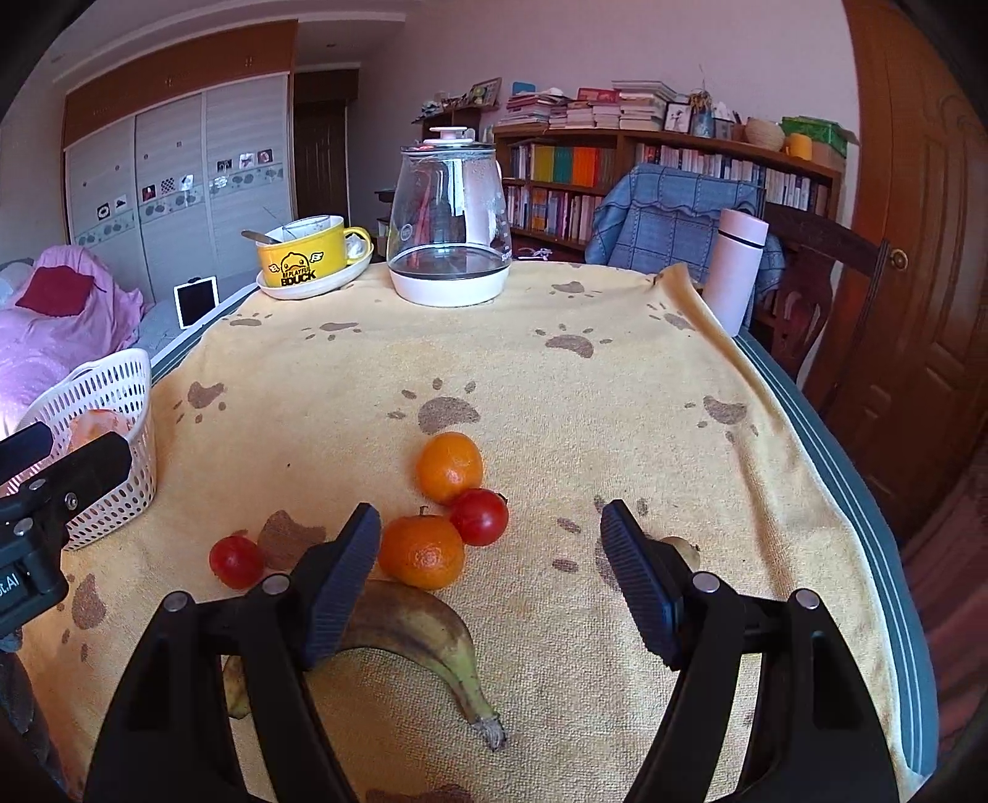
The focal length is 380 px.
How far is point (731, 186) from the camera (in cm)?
75.7
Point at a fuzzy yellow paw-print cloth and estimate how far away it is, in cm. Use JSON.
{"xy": [591, 383], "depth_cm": 30.5}
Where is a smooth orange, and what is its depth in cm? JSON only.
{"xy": [451, 467], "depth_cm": 19.5}
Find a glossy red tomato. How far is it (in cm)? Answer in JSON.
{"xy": [478, 514], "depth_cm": 17.9}
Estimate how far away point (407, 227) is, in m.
0.391
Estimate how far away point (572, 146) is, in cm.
139.2
